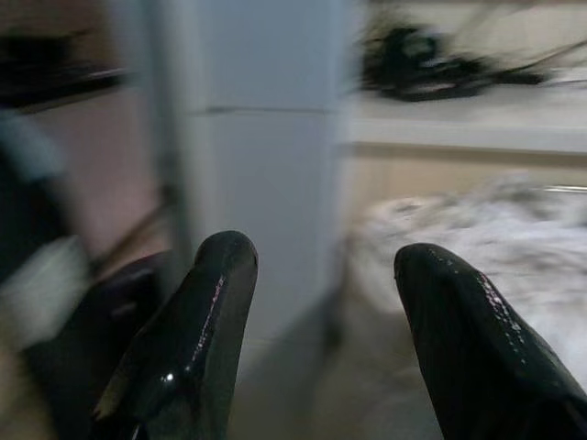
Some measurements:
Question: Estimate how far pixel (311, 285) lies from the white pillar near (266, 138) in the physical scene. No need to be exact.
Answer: roughly 18 centimetres

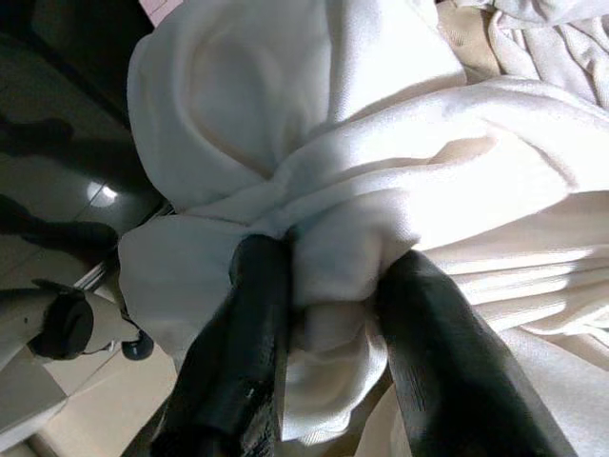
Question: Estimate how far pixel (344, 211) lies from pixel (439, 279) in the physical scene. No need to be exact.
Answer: roughly 2 centimetres

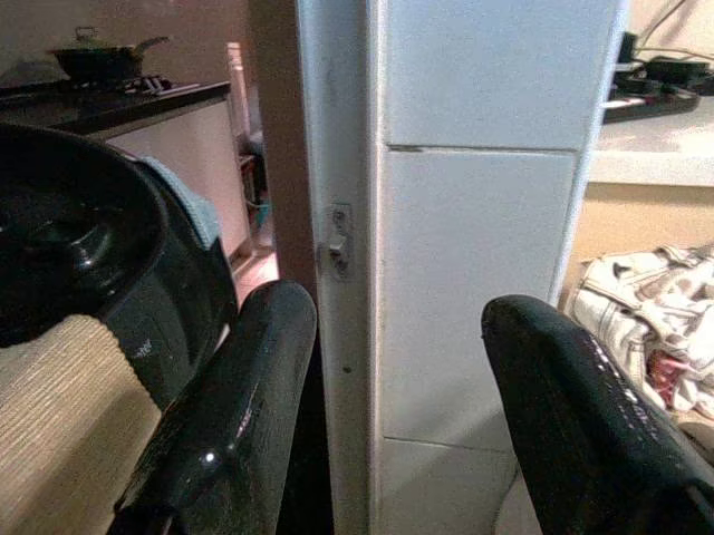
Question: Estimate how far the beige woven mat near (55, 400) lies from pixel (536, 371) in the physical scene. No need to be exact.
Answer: roughly 13 centimetres

